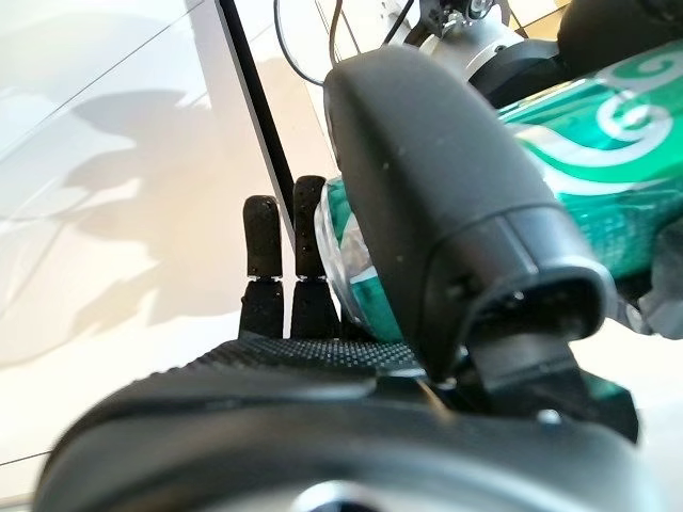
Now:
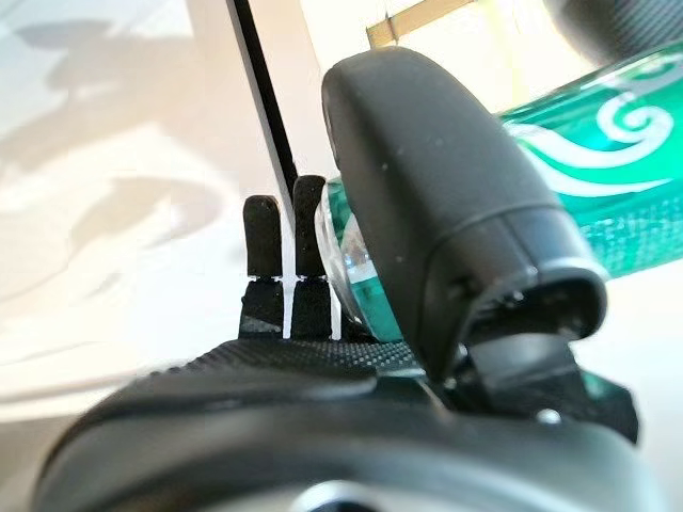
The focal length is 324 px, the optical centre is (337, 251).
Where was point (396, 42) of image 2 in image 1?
hidden
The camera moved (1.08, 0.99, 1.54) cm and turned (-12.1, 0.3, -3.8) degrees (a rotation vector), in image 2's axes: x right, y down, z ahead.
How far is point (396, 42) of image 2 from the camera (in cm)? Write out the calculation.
Same point in image 1: hidden, so can't triangulate
Depth by eye ~ 25.4 cm
